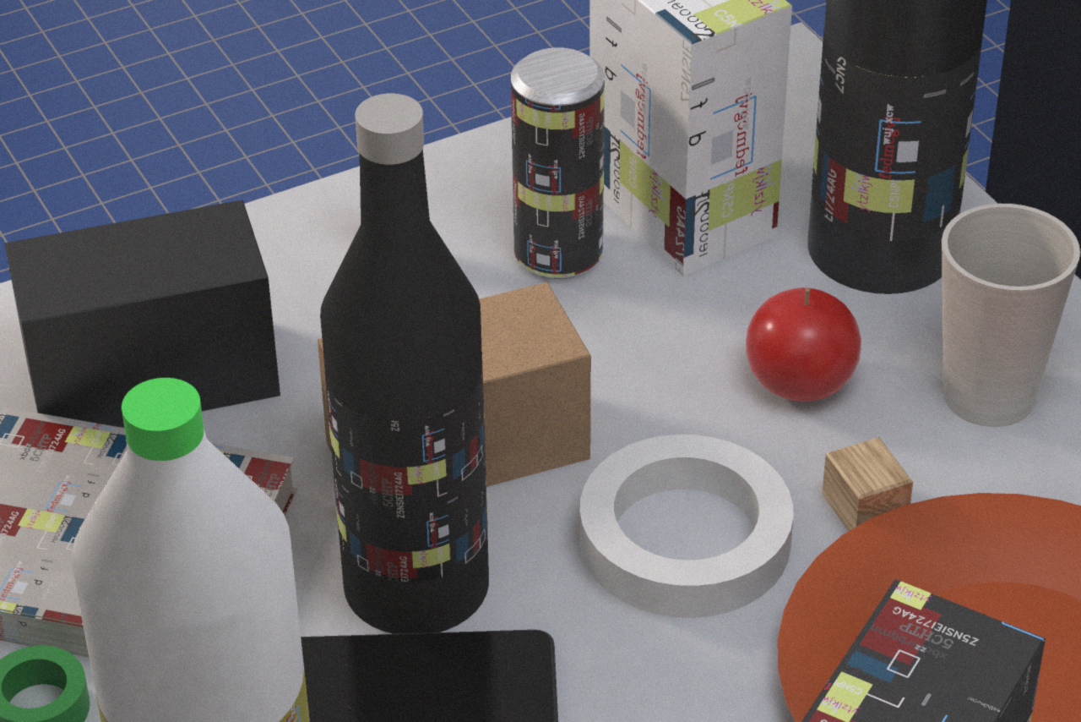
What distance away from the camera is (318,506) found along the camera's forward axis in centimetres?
139.5

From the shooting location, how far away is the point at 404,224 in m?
1.176

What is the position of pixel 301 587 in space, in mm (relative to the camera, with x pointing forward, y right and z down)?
(1350, -124, 118)

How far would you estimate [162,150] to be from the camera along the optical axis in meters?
2.940

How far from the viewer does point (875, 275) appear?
1.514 metres

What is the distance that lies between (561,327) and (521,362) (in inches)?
1.36

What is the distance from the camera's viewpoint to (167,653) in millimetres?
1026

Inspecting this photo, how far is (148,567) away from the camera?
1011 millimetres

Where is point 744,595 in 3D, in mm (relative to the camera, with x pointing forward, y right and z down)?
(1332, 105, 120)

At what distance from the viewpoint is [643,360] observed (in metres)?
1.480

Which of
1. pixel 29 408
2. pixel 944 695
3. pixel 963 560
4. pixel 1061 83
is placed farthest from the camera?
pixel 1061 83

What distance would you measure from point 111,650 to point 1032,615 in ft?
1.677

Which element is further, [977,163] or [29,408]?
[977,163]

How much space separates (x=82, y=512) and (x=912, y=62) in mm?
506

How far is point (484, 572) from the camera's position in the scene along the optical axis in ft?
4.368

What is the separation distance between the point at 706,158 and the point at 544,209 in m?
0.098

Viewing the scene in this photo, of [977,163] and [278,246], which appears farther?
[977,163]

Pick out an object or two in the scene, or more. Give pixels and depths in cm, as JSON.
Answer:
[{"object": "can", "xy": [557, 161], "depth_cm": 147.2}, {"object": "box", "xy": [145, 312], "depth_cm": 139.4}]
